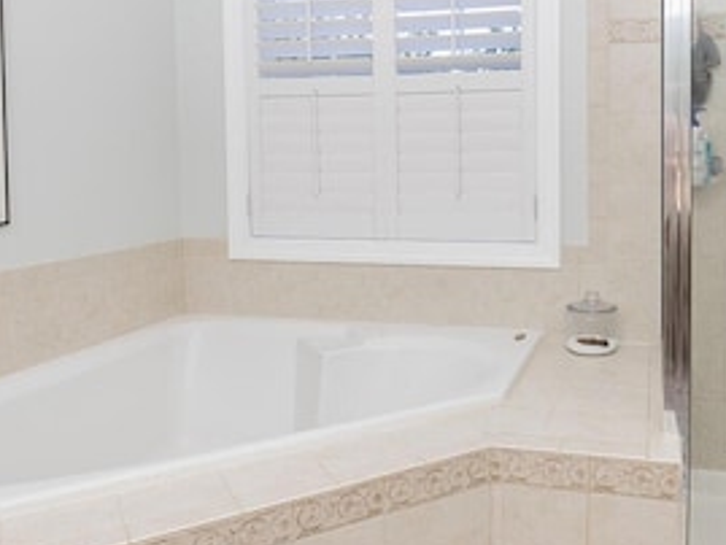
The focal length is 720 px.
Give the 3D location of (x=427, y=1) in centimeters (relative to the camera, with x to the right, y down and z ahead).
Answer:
(23, -92, 233)

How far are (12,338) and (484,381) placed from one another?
1318 millimetres

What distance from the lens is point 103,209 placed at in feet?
8.22

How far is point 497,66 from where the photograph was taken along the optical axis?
89.9 inches

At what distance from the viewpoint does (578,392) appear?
186cm

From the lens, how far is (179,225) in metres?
2.82

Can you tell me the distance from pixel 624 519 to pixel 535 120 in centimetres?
127

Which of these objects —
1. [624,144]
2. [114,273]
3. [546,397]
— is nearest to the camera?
[546,397]

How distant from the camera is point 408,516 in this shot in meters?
1.55

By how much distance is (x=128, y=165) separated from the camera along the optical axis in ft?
8.43

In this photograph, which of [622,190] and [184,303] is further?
[184,303]

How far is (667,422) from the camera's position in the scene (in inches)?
64.7

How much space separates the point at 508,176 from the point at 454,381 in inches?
27.1

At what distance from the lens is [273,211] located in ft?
8.82

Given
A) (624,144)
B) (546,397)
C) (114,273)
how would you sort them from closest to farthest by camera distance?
(546,397), (624,144), (114,273)

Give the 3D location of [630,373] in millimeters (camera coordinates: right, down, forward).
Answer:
(770, 285, 1982)

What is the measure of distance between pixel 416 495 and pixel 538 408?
0.41 m

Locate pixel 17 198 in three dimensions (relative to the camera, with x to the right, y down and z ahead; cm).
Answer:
(-94, -23, 221)

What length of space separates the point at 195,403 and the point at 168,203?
0.73m

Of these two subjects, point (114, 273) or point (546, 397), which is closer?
point (546, 397)

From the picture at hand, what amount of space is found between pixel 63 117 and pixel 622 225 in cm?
176

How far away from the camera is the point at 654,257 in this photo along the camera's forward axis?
7.19 ft
